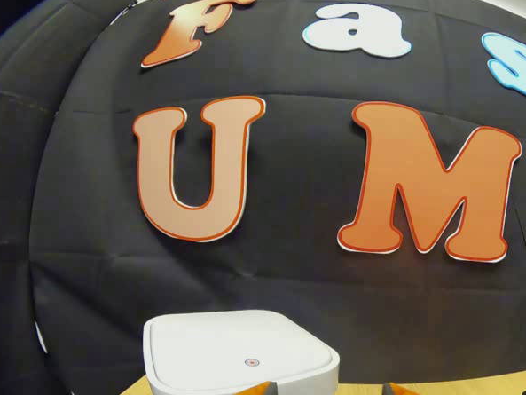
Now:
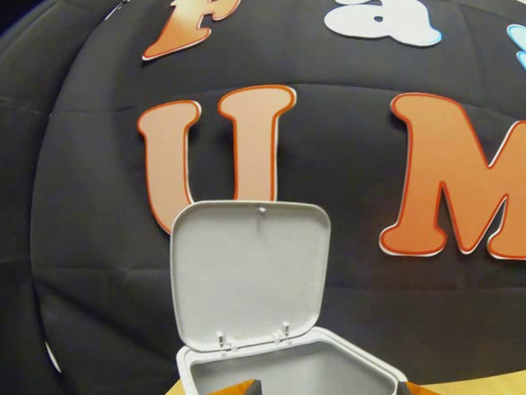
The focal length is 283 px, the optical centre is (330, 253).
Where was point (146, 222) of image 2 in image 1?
[135, 214]
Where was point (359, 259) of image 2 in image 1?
[317, 254]
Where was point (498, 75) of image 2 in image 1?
[463, 83]
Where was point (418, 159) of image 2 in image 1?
[375, 163]
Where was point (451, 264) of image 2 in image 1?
[410, 263]
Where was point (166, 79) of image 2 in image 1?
[160, 85]
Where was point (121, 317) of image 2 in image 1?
[106, 300]
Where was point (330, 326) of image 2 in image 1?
[294, 318]
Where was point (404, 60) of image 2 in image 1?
[372, 71]
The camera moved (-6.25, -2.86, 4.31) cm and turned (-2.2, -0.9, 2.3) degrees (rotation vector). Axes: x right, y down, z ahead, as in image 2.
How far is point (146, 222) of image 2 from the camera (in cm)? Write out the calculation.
Match in image 1: (135, 214)
Lens distortion: too large to triangulate
Depth by eye ≈ 45.7 cm
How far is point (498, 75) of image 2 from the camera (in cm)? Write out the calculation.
Match in image 1: (463, 83)
Lens distortion: too large to triangulate
Depth by eye ≈ 39.7 cm
